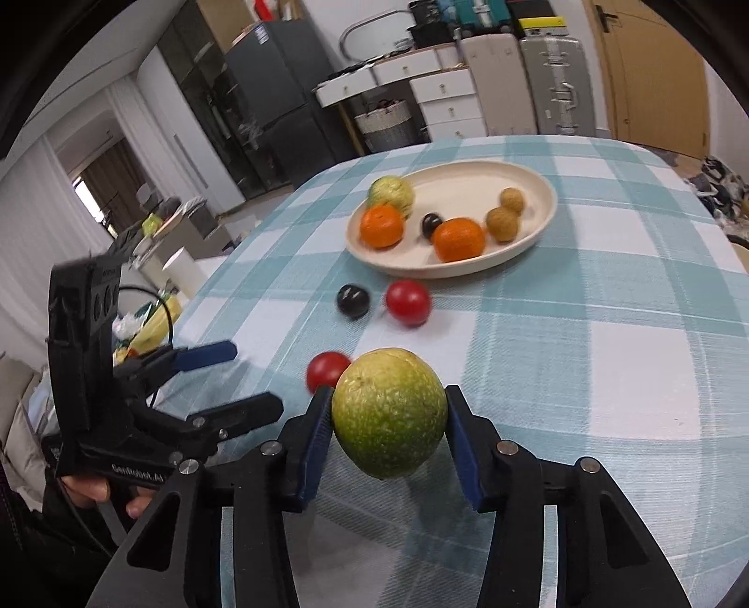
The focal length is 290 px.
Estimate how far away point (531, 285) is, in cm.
18.8
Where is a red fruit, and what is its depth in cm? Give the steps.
Location: (407, 298)
Opposite edges: (388, 288), (429, 314)
Size in the image = √((429 - 388)² + (314 - 288)²) = 49 px
Physical size ≈ 3.2 cm
Distance from the camera = focal length × physical size / size in the image = 290 × 3.2 / 49 = 18.9 cm
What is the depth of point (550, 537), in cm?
8.9
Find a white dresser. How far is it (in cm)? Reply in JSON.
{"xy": [445, 96], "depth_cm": 130.7}
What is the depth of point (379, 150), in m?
1.819
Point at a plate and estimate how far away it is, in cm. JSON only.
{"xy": [461, 188], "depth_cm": 30.2}
